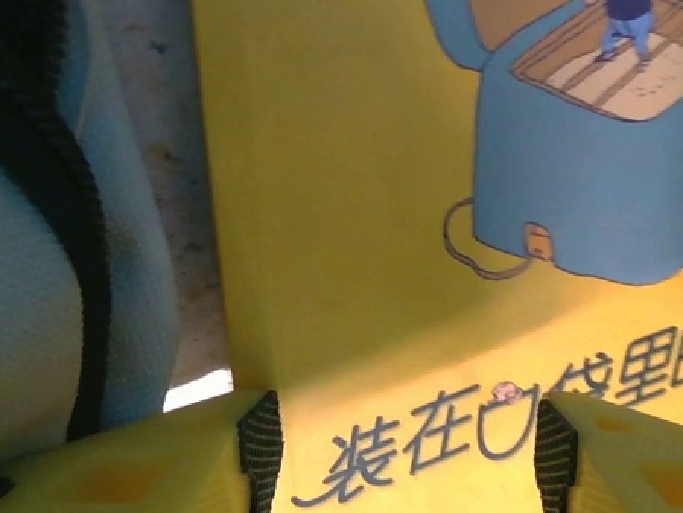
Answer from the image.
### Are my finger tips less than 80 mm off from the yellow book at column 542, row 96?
yep

